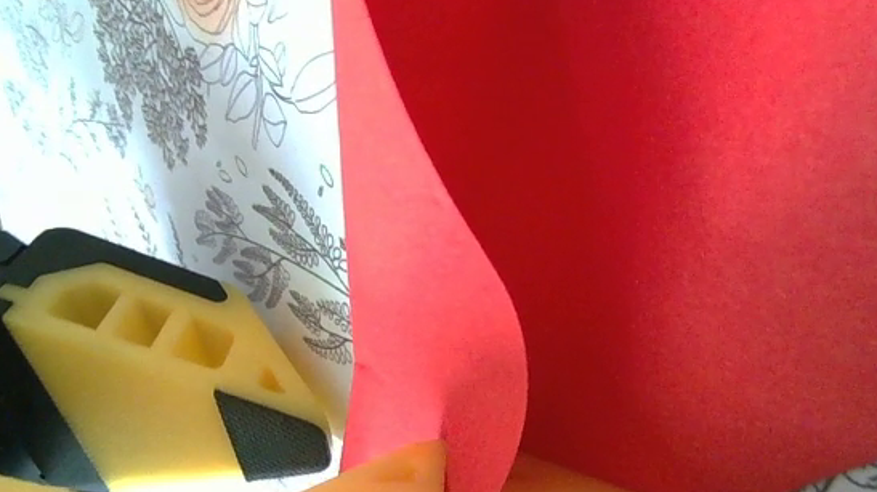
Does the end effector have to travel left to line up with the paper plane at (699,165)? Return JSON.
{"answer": false}
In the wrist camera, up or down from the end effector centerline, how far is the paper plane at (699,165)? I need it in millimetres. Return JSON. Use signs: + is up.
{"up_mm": 53}
